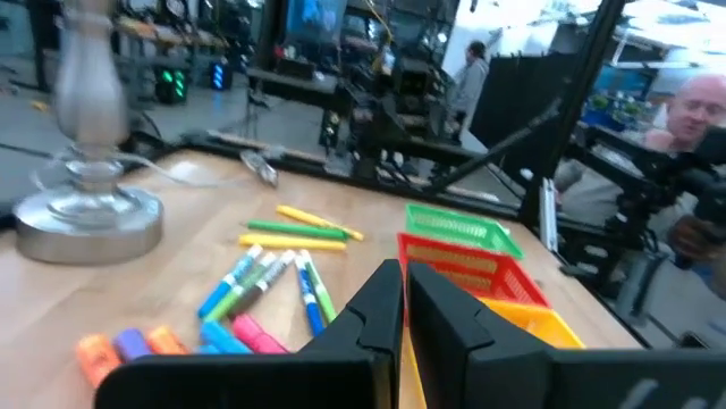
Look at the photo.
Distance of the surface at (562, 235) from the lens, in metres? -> Close to 0.788 metres.
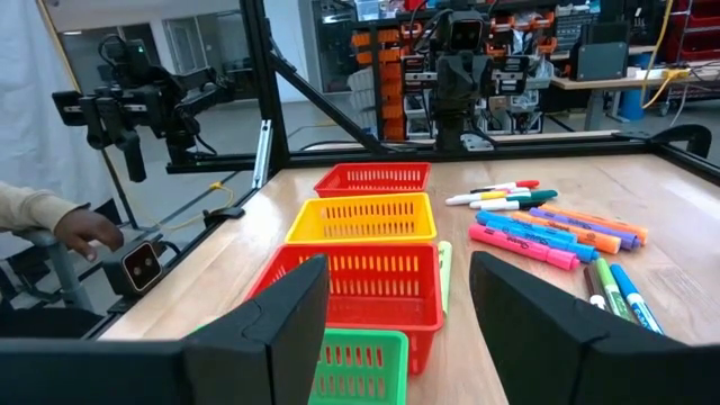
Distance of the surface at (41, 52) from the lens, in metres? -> Close to 2.018 metres.
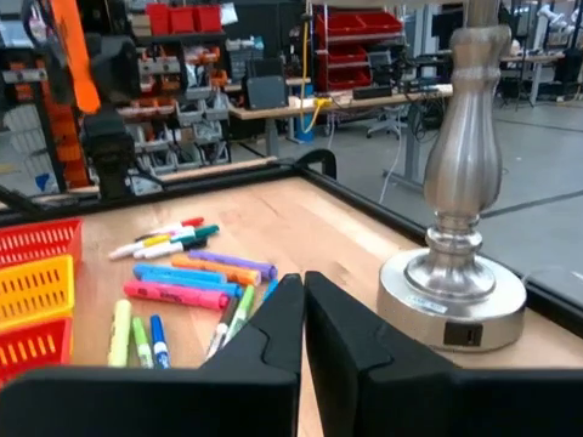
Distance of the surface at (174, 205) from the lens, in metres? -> Close to 0.694 metres.
